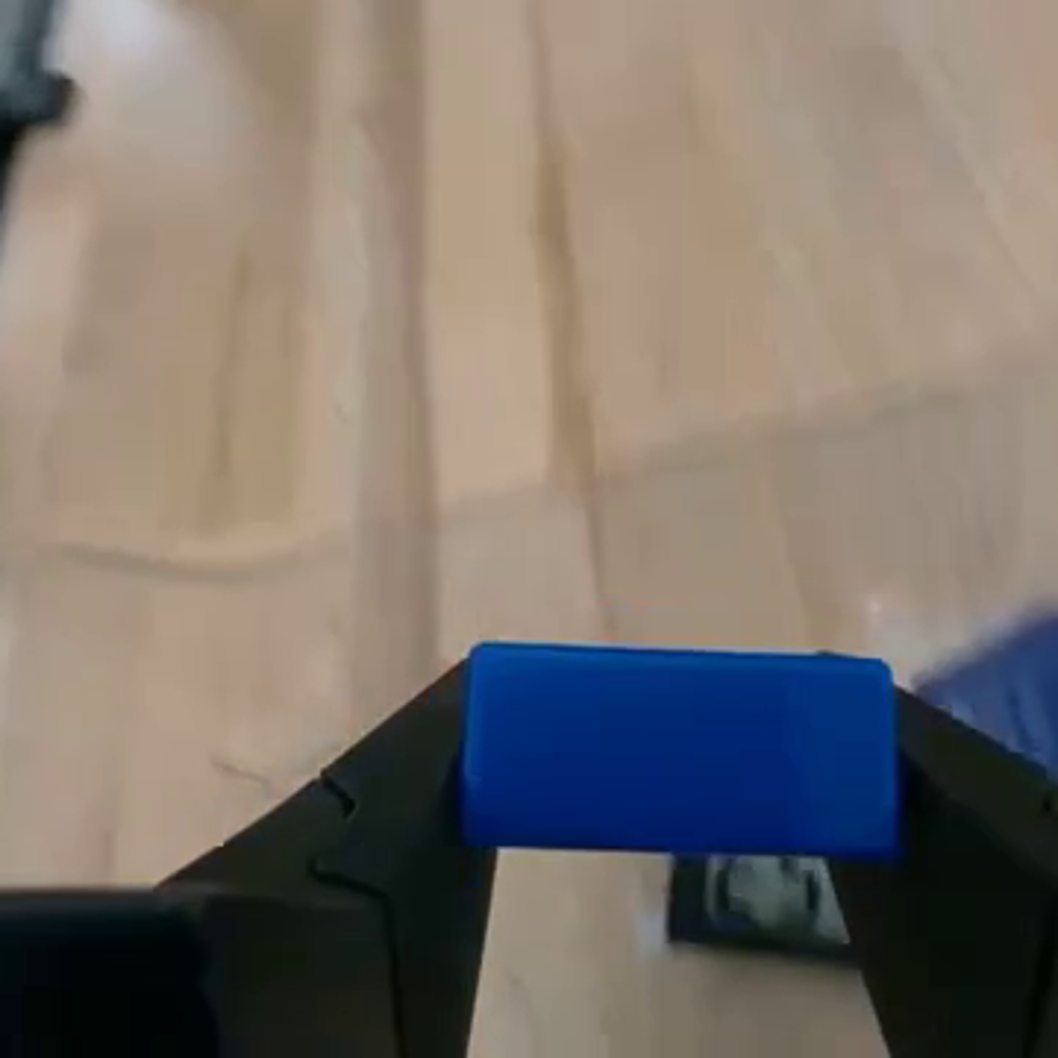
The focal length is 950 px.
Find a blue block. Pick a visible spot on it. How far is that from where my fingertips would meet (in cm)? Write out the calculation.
Where the fingertips would meet: at (648, 693), depth ≈ 10.9 cm
Blue block: at (659, 750), depth ≈ 7.4 cm
Forward = object depth - fingertip depth = 7.4 - 10.9 = -3.5 cm
Right of the fingertips ≈ -0.3 cm
Down from the fingertips ≈ -0.2 cm
Total distance = √(forward² + right² + down²) = √((-3.5)² + (-0.3)² + (-0.2)²) = 3.5 cm
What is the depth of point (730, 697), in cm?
7.5
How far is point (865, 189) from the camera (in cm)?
27.3
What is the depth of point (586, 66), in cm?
32.4
